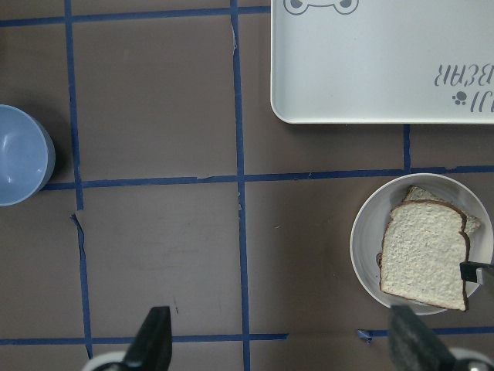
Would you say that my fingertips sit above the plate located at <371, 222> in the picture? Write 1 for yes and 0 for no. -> 0
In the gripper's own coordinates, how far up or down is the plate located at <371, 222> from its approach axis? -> down 3.3 centimetres
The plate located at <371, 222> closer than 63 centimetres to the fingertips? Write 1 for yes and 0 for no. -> 1
